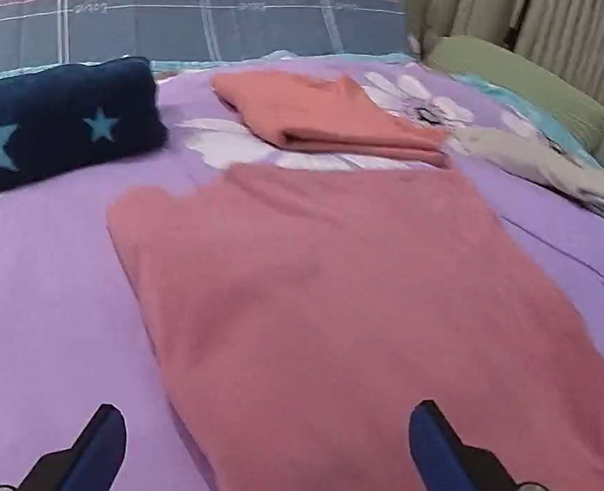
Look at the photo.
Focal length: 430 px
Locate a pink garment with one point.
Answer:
(346,343)
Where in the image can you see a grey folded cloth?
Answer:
(577,180)
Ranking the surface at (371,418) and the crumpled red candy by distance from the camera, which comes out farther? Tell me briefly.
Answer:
I can't answer that: there isn't a crumpled red candy in the photo.
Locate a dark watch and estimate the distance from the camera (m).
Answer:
I can't find the dark watch in this picture.
